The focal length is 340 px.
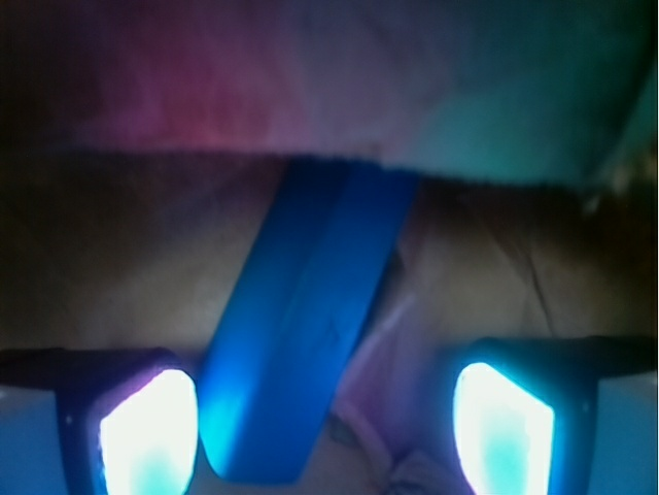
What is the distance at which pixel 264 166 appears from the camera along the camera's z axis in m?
0.091

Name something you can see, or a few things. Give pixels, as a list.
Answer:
- blue block (309, 330)

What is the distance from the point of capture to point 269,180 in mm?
91
